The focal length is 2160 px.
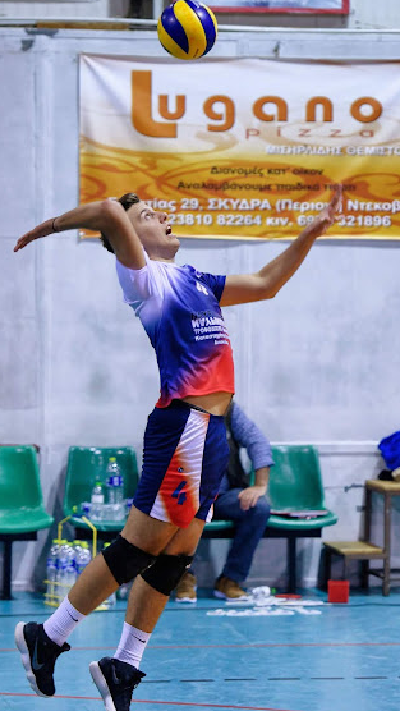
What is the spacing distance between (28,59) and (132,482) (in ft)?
11.2

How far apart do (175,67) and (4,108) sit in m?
1.40

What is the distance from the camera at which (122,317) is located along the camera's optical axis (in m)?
17.2

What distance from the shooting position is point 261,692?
1139 cm

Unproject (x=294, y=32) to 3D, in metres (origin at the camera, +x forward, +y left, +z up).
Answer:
(17.35, -0.76, 2.59)

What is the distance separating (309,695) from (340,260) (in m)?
6.80

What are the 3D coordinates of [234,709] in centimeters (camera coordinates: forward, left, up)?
(1079, -17, -177)

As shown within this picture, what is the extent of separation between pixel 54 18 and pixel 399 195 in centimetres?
313

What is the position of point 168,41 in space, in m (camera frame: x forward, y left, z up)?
(12.24, 0.18, 1.78)

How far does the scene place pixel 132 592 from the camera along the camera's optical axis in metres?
8.98

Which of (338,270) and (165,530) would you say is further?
(338,270)

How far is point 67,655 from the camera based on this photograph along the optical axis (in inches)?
510

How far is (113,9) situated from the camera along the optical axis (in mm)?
17424

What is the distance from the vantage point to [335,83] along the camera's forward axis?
17417mm

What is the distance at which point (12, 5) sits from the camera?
17.3 m

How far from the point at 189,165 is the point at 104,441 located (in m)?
2.31

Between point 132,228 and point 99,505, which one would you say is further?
point 99,505

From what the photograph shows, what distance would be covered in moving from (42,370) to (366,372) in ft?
8.74

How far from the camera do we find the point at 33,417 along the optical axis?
672 inches

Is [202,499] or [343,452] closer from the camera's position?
[202,499]

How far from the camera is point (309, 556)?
1740 centimetres
